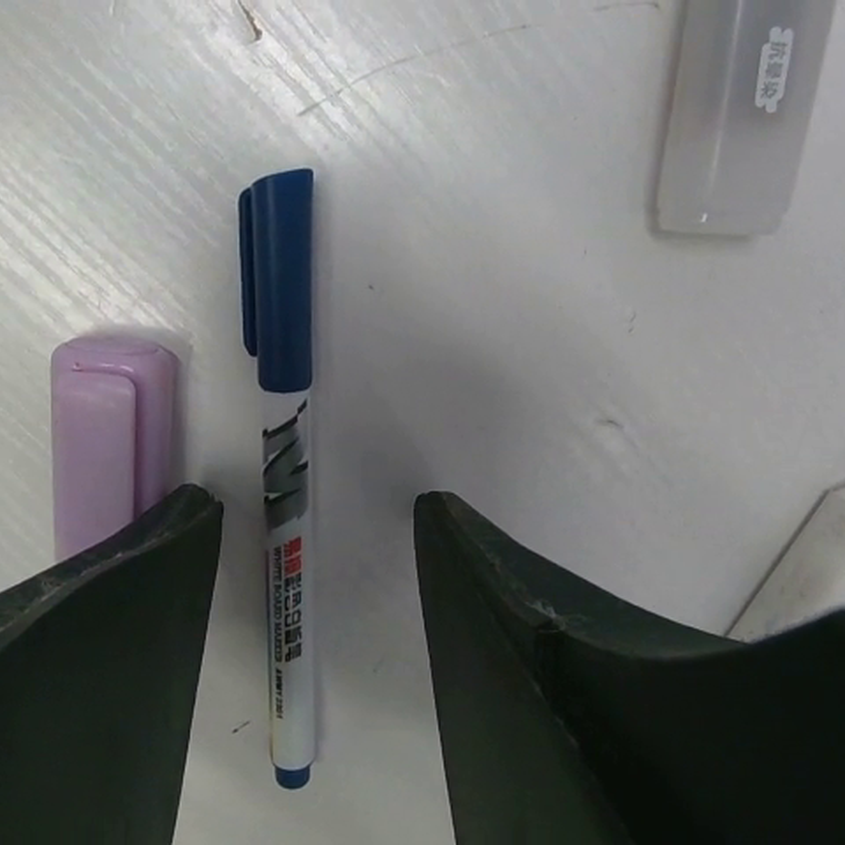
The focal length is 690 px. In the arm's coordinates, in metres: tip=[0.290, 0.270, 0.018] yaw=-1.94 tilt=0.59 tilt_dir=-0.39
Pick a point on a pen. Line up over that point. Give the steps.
Pen: pixel (273, 210)
Where the gripper would land: (314, 503)
Error right in the picture: about -0.008 m
Error up in the picture: about 0.060 m
Picture right, in the arm's axes = (cos(yaw), sin(yaw)) = (cos(-1.94), sin(-1.94)) = (-0.361, -0.933)
Picture up, in the arm's axes = (-sin(yaw), cos(yaw)) = (0.933, -0.361)
Move = error right * picture right + error up * picture up = -0.008 * (-0.361, -0.933) + 0.060 * (0.933, -0.361) = (0.059, -0.014) m
Goal = tip + move = (0.290, 0.270) + (0.059, -0.014) = (0.349, 0.256) m
Distance to move = sqrt(0.059^2 + (-0.014)^2) = 0.061 m
Lined up already (within 0.02 m)? 0.061 >= 0.02, so no
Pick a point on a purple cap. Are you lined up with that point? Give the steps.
Purple cap: pixel (113, 382)
Where the gripper would land: (314, 503)
Error right in the picture: about -0.038 m
Error up in the picture: about 0.029 m
Picture right, in the arm's axes = (cos(yaw), sin(yaw)) = (cos(-1.94), sin(-1.94)) = (-0.361, -0.933)
Picture up, in the arm's axes = (-sin(yaw), cos(yaw)) = (0.933, -0.361)
Move = error right * picture right + error up * picture up = -0.038 * (-0.361, -0.933) + 0.029 * (0.933, -0.361) = (0.041, 0.025) m
Goal = tip + move = (0.290, 0.270) + (0.041, 0.025) = (0.331, 0.295) m
Distance to move = sqrt(0.041^2 + 0.025^2) = 0.048 m
Lined up (within 0.02 m)? 0.048 >= 0.02, so no
